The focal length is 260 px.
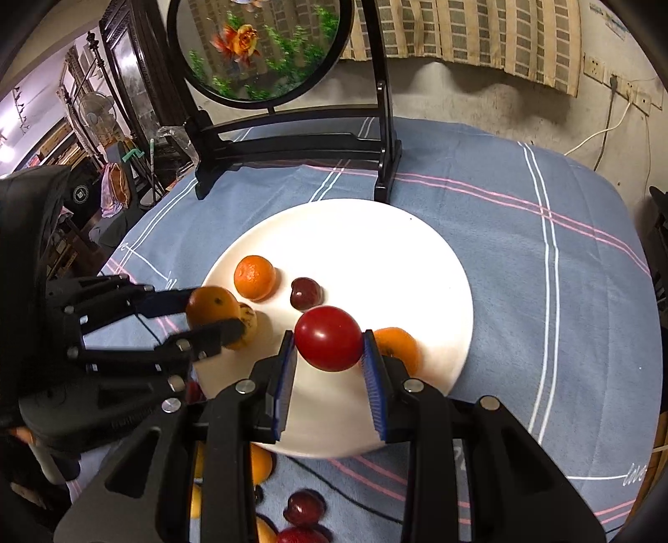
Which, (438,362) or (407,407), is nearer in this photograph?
(407,407)

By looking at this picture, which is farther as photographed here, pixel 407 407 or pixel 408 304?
pixel 408 304

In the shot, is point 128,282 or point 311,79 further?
point 311,79

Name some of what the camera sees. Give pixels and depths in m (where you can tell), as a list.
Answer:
- orange [211, 307]: 0.144 m
- dark plum [306, 294]: 0.225 m
- white plate [376, 234]: 0.263 m
- red tomato [329, 338]: 0.105 m
- black stand [292, 142]: 0.363 m
- yellowish fruit [249, 320]

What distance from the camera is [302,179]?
37.6cm

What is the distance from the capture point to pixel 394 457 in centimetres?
15.2

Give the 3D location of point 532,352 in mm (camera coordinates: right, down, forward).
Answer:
(174, 69, 163)

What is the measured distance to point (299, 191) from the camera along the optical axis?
0.362 meters

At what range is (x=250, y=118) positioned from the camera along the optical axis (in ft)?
1.123

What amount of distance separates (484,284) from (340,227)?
0.537 feet

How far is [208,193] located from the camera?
0.436 metres

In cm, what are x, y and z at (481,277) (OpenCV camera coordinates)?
(14.5, 0.4, 21.8)

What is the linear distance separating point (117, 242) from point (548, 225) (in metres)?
2.201

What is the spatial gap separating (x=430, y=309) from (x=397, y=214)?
0.343ft

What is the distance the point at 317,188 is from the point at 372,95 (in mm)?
725

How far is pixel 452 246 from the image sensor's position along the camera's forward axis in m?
0.247

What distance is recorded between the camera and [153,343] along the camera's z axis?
254mm

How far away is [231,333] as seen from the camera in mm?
147
